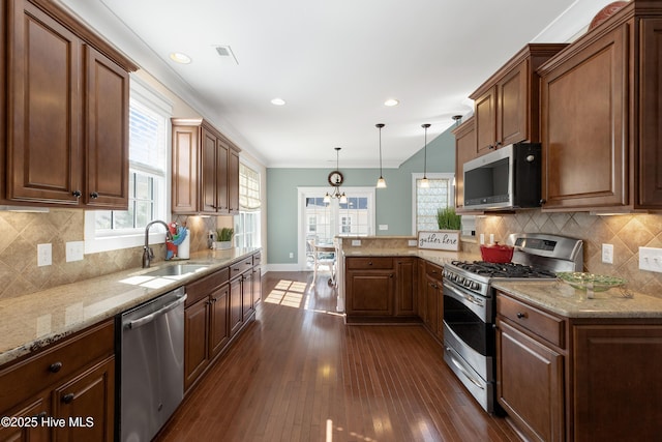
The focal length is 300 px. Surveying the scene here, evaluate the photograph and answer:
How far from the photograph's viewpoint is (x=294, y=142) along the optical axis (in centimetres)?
574

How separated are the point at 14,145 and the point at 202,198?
74.0 inches

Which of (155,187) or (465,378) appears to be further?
(155,187)

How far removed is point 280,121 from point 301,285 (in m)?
3.07

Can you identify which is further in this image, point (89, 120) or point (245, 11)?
point (245, 11)

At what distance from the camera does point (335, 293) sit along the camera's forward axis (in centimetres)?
524

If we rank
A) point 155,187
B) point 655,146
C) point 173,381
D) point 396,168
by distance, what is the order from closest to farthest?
point 655,146
point 173,381
point 155,187
point 396,168

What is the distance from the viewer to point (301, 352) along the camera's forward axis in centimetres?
297

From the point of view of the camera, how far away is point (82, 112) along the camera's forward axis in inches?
63.8

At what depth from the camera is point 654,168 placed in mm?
1415

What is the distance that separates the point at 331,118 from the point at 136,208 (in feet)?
9.21

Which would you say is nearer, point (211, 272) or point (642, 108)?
point (642, 108)

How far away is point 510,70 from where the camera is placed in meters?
2.25

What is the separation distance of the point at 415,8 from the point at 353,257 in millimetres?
2476

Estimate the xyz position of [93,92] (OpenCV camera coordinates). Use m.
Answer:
(-1.32, -0.71, 1.69)

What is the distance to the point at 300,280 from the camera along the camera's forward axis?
21.0 ft

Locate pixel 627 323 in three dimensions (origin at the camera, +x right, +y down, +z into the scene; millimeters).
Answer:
(1377, 476, 1412)

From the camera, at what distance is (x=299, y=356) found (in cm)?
288

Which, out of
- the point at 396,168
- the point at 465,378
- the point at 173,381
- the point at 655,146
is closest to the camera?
the point at 655,146

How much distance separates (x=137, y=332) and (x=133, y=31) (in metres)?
2.24

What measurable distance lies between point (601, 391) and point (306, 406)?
167 cm

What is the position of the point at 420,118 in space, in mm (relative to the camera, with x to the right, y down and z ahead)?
(1298, -1485, 4406)

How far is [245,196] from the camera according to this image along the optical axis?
223 inches
